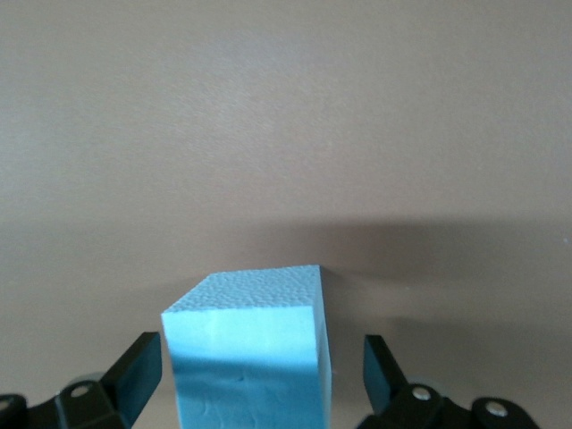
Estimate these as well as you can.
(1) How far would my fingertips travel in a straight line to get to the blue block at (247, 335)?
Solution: Roughly 42mm.
